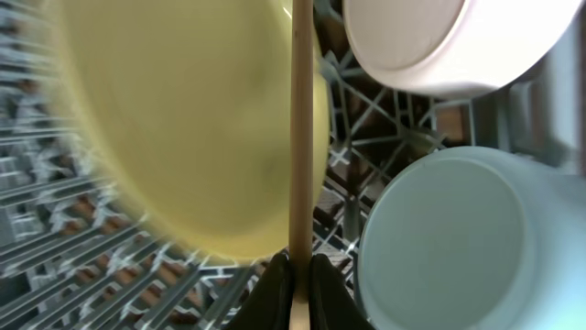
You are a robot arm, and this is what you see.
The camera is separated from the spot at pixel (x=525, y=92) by 15.4 centimetres.
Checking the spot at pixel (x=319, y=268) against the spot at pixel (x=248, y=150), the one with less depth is the spot at pixel (x=319, y=268).
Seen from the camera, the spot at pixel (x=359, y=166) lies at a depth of 24.0 centimetres.
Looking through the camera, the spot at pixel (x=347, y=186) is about 24.6 centimetres away.
